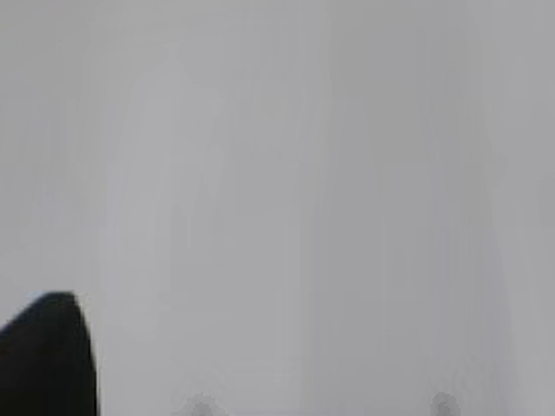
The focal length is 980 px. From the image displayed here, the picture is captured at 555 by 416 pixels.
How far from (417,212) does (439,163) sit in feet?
0.065

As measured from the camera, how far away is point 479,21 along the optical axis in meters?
0.347

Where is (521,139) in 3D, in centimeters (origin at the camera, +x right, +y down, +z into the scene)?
(8.0, -2.2, 31.8)

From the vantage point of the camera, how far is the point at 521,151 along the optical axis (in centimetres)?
31.5

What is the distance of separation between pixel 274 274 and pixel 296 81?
75 millimetres

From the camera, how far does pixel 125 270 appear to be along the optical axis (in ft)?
0.994

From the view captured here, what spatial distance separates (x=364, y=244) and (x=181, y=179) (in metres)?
0.063

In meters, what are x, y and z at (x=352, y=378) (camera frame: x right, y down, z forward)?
(0.021, 0.048, 0.279)

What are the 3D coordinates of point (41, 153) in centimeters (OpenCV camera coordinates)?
(-7.6, -1.8, 32.9)

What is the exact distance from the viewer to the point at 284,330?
288mm

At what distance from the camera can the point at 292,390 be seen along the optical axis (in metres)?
0.278

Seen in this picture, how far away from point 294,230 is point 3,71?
121mm

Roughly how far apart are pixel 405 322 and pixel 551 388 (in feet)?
0.148

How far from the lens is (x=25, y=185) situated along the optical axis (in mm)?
323

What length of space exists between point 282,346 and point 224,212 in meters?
0.050

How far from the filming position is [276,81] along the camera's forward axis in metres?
0.338

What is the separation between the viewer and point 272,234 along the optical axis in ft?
1.003

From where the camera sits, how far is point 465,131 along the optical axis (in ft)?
1.054
